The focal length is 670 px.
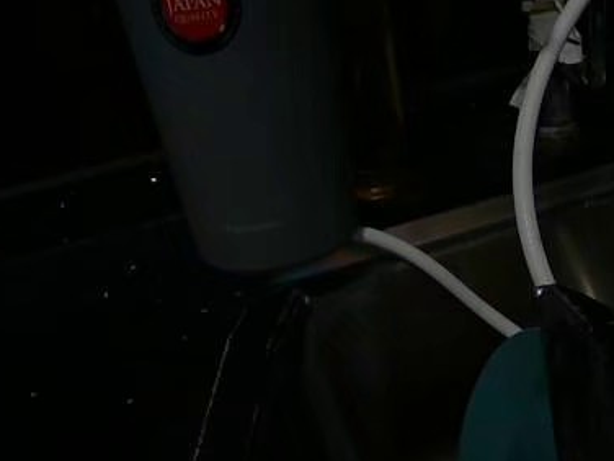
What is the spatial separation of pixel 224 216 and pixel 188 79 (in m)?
0.081

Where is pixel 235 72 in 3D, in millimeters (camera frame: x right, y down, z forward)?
(-36, -81, 348)

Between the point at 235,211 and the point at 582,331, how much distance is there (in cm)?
31.5

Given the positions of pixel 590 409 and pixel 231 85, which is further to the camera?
pixel 231 85

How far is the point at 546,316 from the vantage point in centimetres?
9.6

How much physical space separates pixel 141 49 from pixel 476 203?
9.60 inches

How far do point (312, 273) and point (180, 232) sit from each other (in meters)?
0.112

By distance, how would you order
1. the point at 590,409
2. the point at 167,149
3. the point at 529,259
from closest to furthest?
the point at 590,409 → the point at 529,259 → the point at 167,149

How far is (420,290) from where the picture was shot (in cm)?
44.5

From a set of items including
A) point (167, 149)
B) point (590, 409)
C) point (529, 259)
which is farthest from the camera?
point (167, 149)

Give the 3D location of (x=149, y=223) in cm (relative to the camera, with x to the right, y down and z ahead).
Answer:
(-11.7, -0.5, 51.5)

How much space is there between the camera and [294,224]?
1.293 ft

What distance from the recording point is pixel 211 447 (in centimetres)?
6.9

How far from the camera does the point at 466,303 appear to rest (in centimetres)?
44.5

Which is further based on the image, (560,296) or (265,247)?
(265,247)

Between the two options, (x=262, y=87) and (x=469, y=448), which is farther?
(x=469, y=448)

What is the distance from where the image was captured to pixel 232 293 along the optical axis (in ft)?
1.303

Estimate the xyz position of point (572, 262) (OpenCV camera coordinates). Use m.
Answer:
(0.192, 0.023, 0.464)

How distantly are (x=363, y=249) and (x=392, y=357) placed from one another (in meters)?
0.075

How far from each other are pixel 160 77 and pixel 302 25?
80 millimetres

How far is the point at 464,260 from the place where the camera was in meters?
0.454

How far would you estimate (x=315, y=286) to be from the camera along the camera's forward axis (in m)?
0.433

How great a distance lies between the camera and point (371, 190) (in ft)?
1.569
